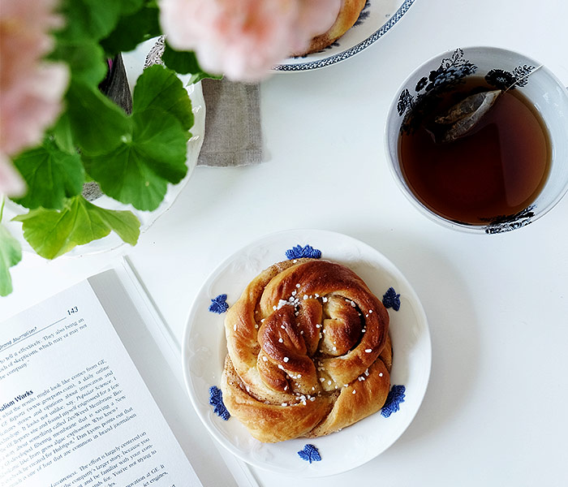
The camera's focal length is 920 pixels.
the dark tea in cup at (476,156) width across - 98 millimeters
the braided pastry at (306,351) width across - 114 millimeters
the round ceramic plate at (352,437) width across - 166 millimeters
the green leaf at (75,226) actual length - 61 millimeters
